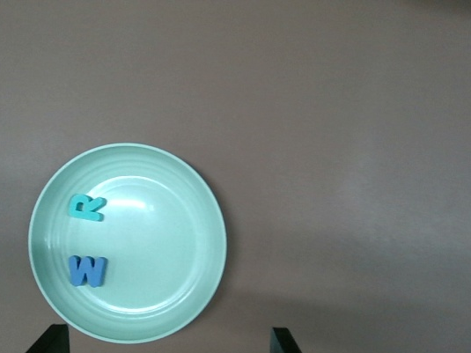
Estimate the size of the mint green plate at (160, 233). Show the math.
Physical size ≈ 20.0 cm
Opposite edges: (127, 143), (127, 342)
Size in pixels = 342 - 143 = 199 px
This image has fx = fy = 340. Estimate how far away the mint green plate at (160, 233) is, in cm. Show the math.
Depth = focal length × physical size / size in pixels = 340 × 20.0 / 199 = 34.2 cm
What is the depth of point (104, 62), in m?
0.365
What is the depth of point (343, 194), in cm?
35.0
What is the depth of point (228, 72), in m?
0.356
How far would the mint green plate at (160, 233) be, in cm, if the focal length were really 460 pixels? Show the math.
Depth = focal length × physical size / size in pixels = 460 × 20.0 / 199 = 46.2 cm
